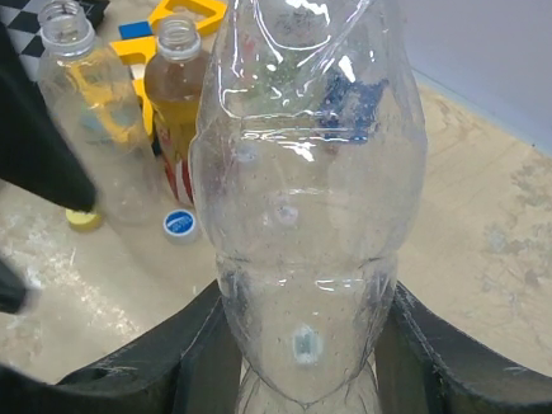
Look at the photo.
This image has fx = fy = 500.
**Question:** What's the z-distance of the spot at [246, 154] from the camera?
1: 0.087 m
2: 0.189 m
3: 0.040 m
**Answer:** 1

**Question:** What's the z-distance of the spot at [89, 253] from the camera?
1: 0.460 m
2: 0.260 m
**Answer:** 1

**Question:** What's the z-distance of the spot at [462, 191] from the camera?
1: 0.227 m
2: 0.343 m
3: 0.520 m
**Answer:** 3

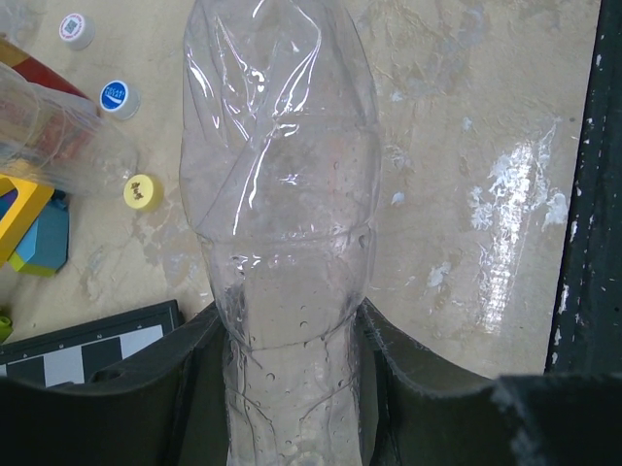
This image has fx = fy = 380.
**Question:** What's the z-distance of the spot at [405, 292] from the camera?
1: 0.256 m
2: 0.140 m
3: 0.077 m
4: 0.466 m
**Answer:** 1

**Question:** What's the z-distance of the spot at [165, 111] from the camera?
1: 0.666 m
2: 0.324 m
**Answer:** 2

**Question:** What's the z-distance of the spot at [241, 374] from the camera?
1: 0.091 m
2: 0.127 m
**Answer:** 1

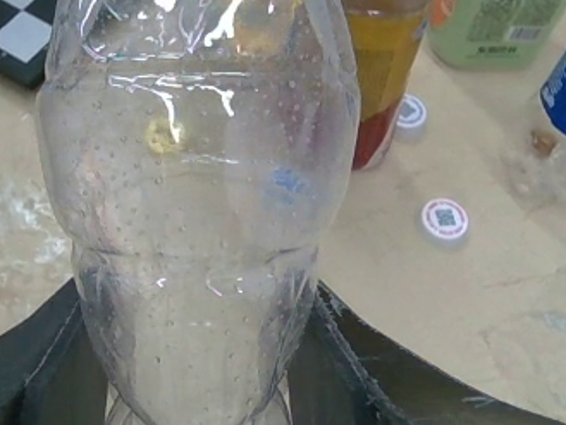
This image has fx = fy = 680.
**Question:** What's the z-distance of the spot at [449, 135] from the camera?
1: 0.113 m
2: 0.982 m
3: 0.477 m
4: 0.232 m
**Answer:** 3

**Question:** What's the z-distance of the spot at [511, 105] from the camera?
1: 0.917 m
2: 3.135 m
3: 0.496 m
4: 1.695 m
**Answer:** 3

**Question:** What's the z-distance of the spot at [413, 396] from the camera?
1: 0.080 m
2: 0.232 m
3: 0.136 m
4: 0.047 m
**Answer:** 1

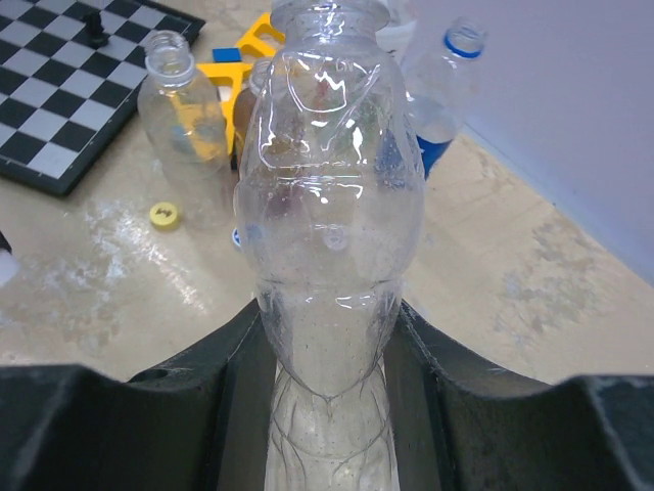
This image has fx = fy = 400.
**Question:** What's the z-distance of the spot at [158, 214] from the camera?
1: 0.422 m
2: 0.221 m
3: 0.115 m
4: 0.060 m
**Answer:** 1

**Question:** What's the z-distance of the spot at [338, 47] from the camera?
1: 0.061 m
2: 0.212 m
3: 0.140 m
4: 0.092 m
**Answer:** 4

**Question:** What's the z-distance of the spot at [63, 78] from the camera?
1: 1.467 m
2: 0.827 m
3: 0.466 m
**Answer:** 3

